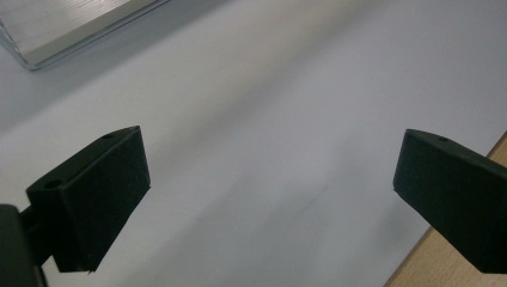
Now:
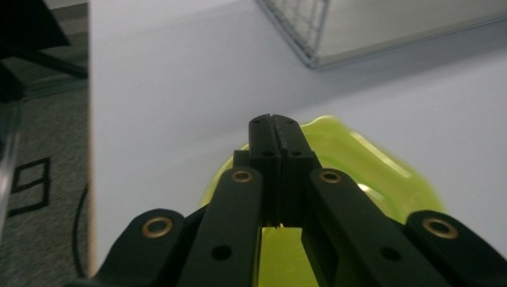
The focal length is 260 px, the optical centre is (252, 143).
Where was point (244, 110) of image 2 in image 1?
out of view
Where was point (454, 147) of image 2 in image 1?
[195, 117]
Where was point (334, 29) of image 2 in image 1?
[56, 12]
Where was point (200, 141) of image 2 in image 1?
out of view
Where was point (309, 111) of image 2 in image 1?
[10, 134]
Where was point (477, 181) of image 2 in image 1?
[213, 154]
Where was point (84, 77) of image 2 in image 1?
out of view
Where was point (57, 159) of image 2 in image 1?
out of view
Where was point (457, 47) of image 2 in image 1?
out of view
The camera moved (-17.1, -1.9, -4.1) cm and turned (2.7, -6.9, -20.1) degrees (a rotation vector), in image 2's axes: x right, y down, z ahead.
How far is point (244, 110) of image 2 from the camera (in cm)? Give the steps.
In image 1: out of view, so can't triangulate
Depth ≈ 22.1 cm
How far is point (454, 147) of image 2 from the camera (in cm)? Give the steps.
In image 1: (195, 117)
Lens distortion: small
Without the rotation = (195, 117) rotated by (-2.7, 6.9, 20.1) degrees = (237, 117)
Disparity in x = 237 - 454 = -217 px
Pixels from centre = 237 - 252 = -15 px
Depth = (focal length · move right - pixels from centre · move ahead) / disparity = (260 · (-17.1) - (-15) · (-4.1)) / (-217) = (-4446 - 61.5) / (-217) = -4507.5 / (-217) = 20.8 cm
